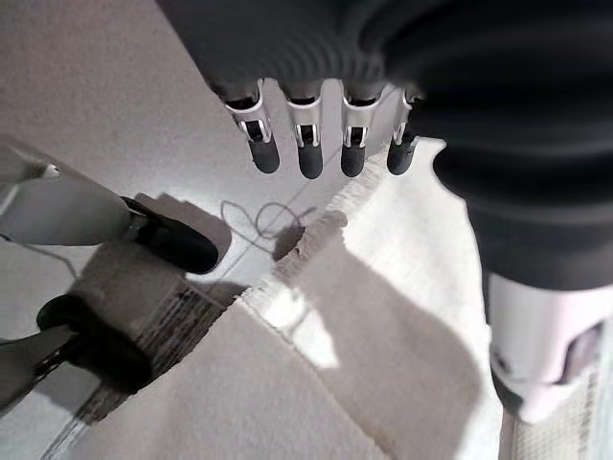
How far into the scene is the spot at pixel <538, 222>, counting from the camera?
6 centimeters
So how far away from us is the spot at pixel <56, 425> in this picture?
56 centimeters
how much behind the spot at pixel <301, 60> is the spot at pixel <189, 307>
54 centimeters
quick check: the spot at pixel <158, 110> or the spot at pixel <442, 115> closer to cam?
The spot at pixel <442, 115>
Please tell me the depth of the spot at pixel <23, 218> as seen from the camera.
26 centimeters
